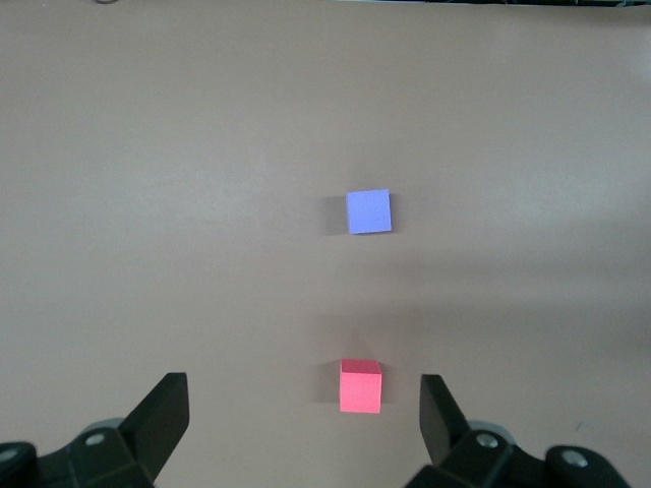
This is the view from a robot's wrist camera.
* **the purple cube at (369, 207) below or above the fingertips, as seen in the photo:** above
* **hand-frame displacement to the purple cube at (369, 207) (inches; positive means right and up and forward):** [3, 3, 17]
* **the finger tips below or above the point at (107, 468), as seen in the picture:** above
